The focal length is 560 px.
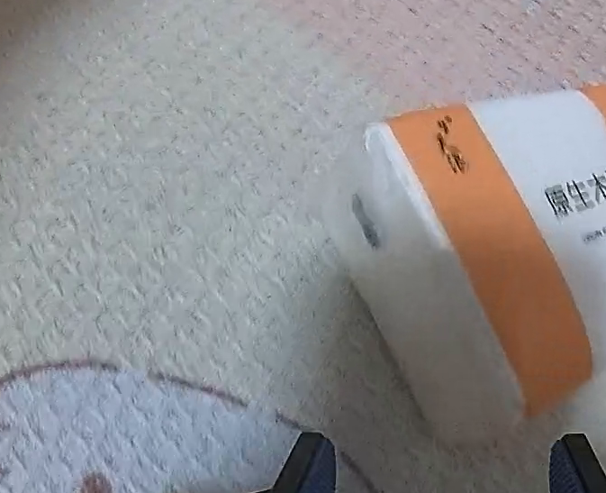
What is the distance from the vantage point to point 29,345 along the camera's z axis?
0.142 m

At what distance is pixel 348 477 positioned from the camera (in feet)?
0.477

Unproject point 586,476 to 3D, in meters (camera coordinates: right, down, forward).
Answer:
(0.048, 0.040, 0.082)

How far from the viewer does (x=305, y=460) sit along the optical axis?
0.331 ft

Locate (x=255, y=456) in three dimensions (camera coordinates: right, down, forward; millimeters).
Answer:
(-15, 55, 142)

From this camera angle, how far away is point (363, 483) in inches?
5.73

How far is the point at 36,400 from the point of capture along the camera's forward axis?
13.5 centimetres

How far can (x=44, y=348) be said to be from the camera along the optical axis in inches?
5.64

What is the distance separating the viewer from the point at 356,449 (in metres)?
0.150

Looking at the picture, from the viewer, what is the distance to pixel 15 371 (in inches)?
5.42

